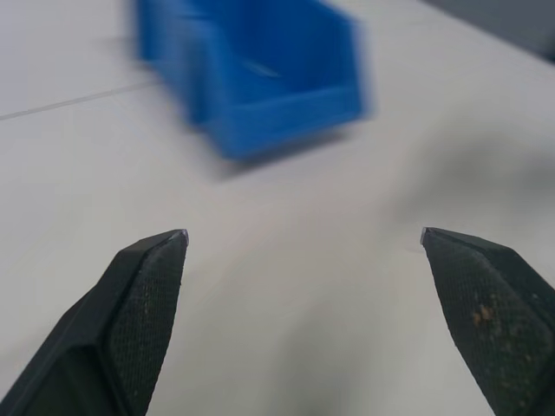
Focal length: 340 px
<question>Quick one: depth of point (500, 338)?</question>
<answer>6.8 cm, roughly.</answer>
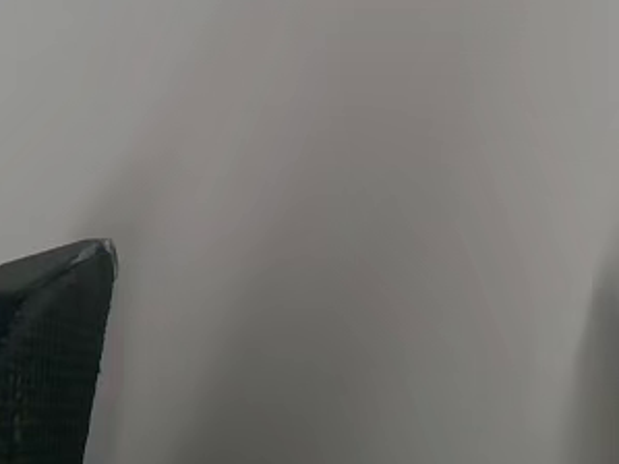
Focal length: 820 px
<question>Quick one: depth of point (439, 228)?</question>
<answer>12.5 cm, roughly.</answer>
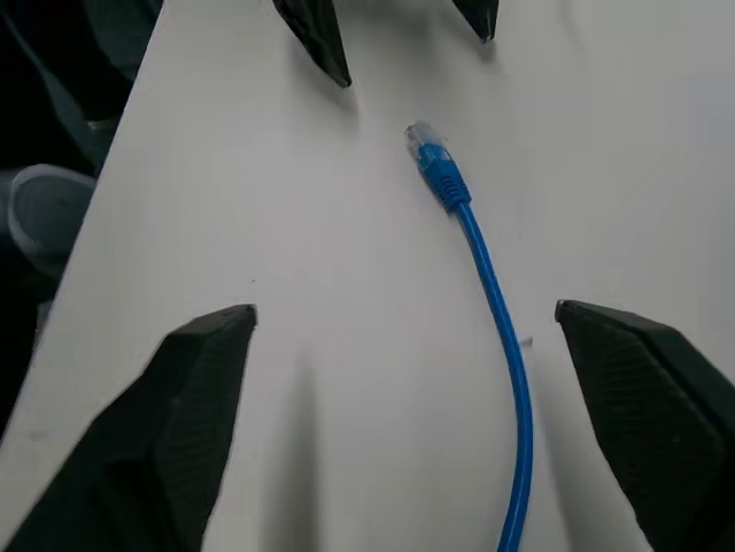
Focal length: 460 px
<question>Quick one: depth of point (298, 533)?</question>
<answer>12.9 cm, roughly.</answer>
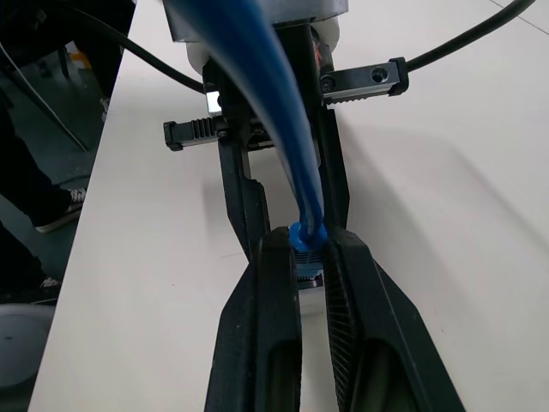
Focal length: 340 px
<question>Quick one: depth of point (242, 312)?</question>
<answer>6.5 cm, roughly.</answer>
